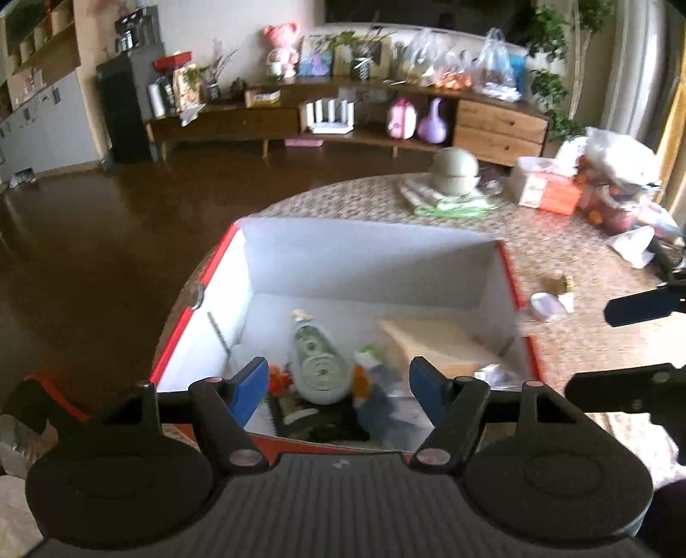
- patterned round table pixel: column 570, row 343
